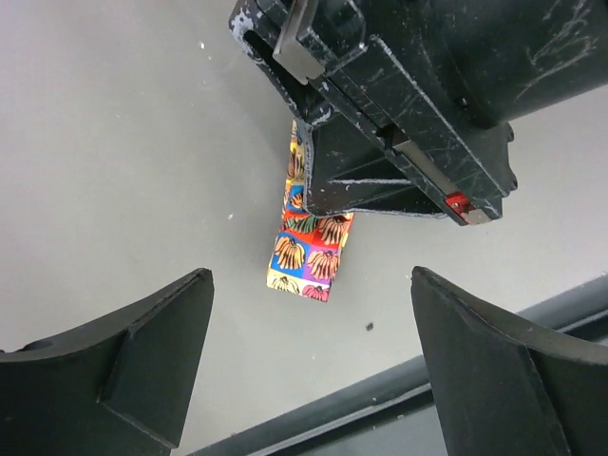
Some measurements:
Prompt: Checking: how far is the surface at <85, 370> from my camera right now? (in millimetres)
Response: 68

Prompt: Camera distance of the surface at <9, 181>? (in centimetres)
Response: 22.9

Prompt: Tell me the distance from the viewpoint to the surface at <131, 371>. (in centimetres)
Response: 8.5

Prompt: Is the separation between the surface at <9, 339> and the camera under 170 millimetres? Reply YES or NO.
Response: NO.

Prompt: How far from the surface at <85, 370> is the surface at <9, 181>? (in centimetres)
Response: 22.4

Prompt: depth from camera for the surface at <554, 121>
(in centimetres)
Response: 18.4

